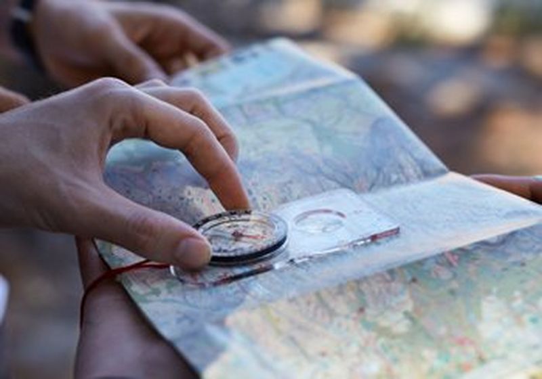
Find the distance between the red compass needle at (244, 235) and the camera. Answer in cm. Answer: About 66.4cm.
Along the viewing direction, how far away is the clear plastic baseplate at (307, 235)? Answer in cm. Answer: About 67.0cm.
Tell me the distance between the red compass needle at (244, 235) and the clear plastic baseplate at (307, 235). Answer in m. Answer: About 0.031m.
